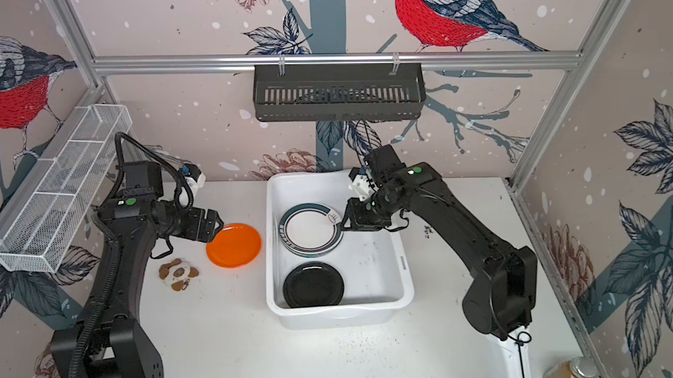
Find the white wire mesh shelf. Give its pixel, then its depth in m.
(96, 131), 0.926 m
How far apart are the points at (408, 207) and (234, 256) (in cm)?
53.7
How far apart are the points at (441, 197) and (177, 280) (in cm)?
68.1
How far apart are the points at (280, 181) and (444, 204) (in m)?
0.515
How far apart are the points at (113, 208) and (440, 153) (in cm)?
95.5
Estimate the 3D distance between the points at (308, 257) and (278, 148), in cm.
36.0
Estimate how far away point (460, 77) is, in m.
1.006
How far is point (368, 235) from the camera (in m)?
1.089
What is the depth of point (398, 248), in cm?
90.3
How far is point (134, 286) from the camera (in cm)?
51.1
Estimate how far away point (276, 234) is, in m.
1.056
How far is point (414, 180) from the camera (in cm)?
68.0
